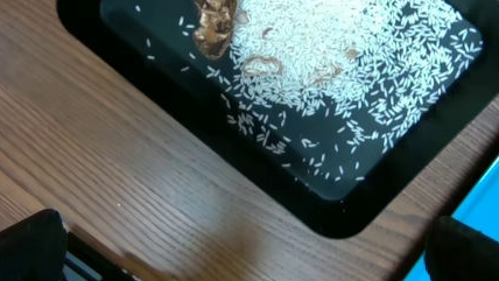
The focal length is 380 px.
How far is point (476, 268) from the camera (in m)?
0.075
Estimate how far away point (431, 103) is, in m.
0.269
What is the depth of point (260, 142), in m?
0.296
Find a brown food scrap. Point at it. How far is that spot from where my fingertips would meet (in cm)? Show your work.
Where the fingertips would meet: pixel (243, 232), depth ~ 9.5 cm
Brown food scrap: pixel (217, 9), depth ~ 26.0 cm
Forward = object depth - fingertip depth = 26.0 - 9.5 = 16.5 cm
Right of the fingertips ~ -2.0 cm
Down from the fingertips ~ -9.4 cm
Total distance = sqrt(forward**2 + right**2 + down**2) = sqrt(16.5**2 + (-2.0)**2 + (-9.4)**2) = 19.1 cm
